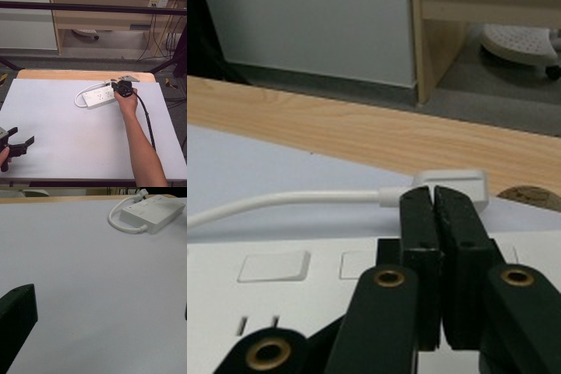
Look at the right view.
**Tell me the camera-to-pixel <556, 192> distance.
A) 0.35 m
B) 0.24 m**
B

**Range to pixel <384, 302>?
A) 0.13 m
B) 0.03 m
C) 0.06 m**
C

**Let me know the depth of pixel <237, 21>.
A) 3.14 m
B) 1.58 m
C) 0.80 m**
B

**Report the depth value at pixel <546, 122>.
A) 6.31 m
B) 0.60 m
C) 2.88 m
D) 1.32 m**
D

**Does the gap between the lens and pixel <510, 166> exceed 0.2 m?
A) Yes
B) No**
A

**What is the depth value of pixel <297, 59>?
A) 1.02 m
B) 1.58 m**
B

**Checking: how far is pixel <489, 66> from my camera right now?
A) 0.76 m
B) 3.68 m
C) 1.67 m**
C

